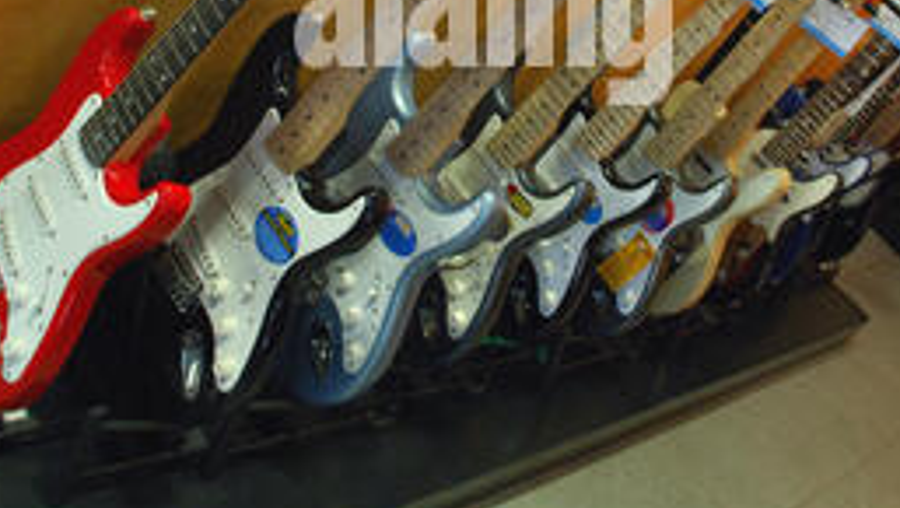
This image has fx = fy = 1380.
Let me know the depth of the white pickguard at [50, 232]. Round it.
1.5 m
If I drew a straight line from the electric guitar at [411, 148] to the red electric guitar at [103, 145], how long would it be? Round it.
0.4 m
